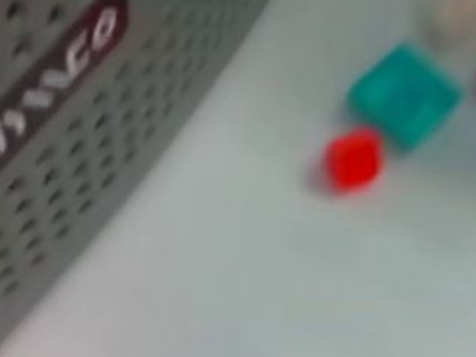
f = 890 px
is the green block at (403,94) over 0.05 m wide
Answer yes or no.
No

